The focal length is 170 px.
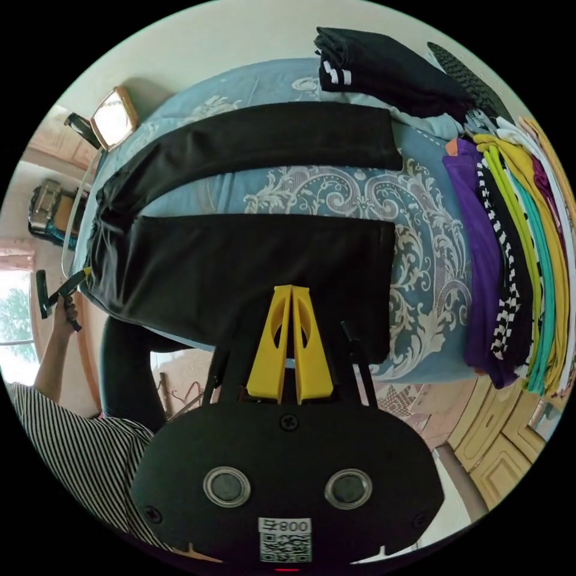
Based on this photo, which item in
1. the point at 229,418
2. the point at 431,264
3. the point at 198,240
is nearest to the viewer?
the point at 229,418

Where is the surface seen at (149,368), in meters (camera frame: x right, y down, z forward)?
(-0.391, 0.207, 0.341)

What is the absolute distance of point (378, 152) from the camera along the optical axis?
0.579 feet

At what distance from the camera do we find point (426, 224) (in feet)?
0.58

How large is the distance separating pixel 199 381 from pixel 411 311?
105.6 cm

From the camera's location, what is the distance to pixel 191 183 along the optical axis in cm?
24.5

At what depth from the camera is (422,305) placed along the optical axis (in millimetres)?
176

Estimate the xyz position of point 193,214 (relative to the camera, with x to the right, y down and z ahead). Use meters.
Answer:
(-0.165, -0.133, 0.239)

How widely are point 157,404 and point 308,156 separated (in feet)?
2.05

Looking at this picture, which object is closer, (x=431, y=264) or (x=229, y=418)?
(x=229, y=418)

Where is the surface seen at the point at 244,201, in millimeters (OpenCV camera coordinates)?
(-69, -136, 223)

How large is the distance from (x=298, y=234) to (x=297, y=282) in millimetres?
61

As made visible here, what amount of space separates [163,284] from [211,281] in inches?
4.24

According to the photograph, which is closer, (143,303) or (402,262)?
(402,262)

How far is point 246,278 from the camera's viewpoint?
0.21 m

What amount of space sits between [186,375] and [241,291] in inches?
38.33

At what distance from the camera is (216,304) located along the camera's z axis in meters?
0.22

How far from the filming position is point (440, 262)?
0.569 ft

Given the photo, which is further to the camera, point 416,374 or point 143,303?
point 143,303

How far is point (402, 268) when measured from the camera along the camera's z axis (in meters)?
0.18

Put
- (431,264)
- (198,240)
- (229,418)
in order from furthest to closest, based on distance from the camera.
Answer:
(198,240) > (431,264) > (229,418)

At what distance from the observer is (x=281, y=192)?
21.3 centimetres

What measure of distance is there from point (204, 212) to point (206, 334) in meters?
0.19
